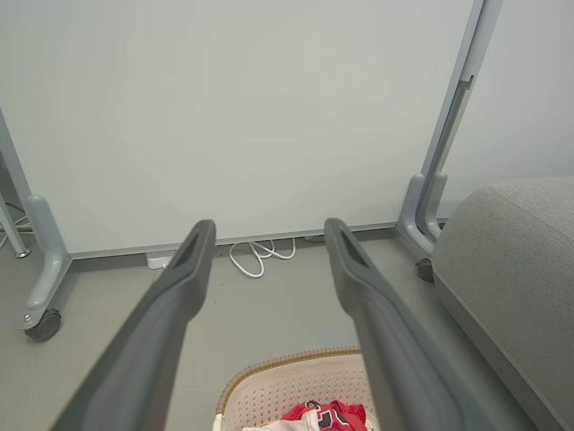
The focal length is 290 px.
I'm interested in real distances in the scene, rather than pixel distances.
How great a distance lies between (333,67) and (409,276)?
578 millimetres

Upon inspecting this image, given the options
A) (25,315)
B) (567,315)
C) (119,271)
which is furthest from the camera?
(119,271)

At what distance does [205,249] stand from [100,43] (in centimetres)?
59.1

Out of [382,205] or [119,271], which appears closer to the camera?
[119,271]

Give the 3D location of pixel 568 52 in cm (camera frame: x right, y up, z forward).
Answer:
(71.4, 41.1, 70.3)

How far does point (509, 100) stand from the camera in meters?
0.752

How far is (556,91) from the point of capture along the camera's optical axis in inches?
30.00

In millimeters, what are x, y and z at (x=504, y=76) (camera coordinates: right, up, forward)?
(543, 348, 711)

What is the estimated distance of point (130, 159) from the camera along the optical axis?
0.607 meters

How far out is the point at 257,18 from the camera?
527mm

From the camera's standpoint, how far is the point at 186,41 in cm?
51.9

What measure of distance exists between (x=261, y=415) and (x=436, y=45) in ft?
2.648

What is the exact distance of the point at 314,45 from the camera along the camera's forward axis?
577 mm

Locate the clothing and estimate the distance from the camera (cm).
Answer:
(324,415), 43.9 cm

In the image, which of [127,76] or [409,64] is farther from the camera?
[409,64]

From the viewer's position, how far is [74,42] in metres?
0.476

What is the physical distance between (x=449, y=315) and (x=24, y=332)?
3.152 ft

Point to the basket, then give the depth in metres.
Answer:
(284, 383), 0.446 metres

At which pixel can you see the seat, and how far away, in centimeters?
[554,269], 42.2 centimeters

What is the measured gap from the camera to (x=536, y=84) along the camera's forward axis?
740mm
